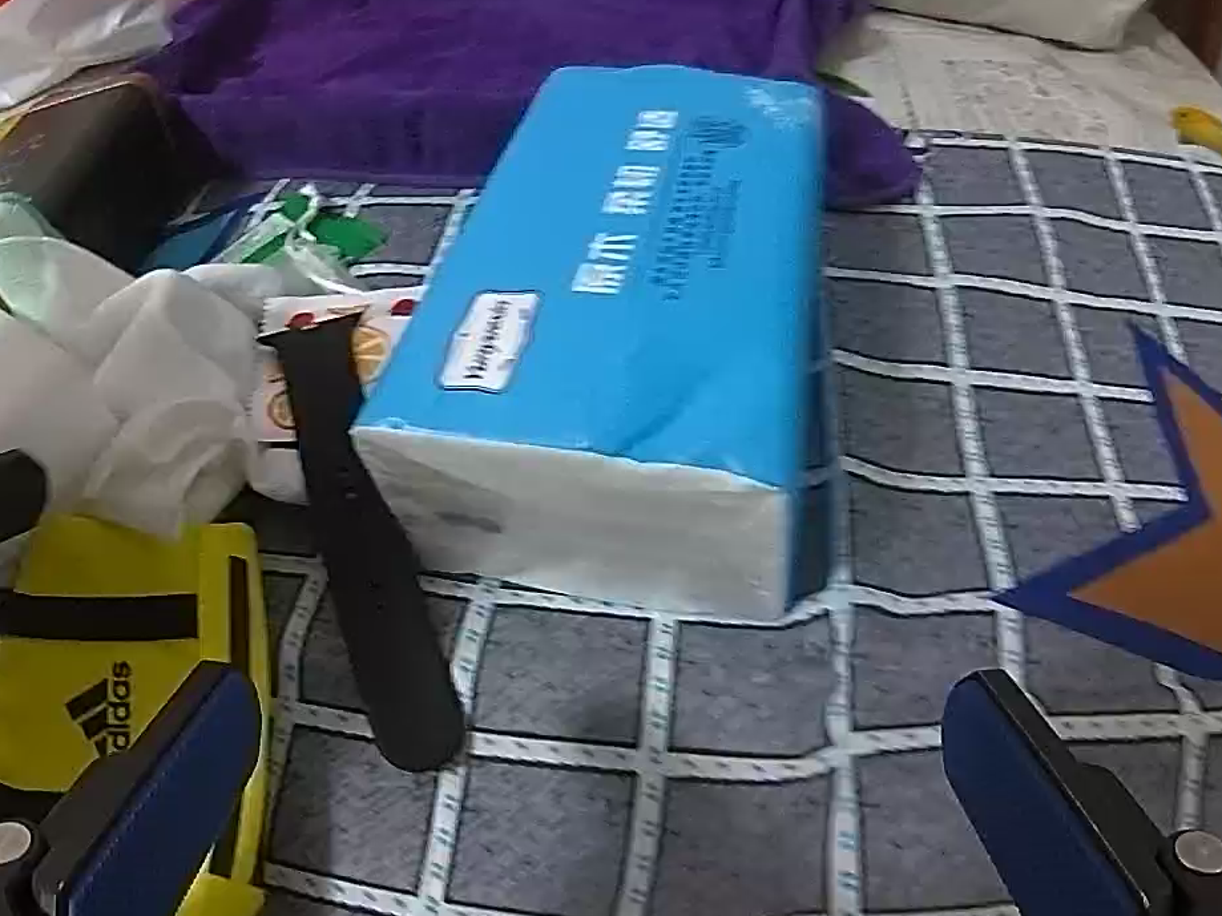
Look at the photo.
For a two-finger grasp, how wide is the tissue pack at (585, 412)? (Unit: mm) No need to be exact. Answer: I'd put it at 85mm.
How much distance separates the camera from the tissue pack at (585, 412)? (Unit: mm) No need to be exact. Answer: Depth: 153mm.
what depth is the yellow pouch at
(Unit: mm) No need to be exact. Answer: The yellow pouch sits about 165mm away.
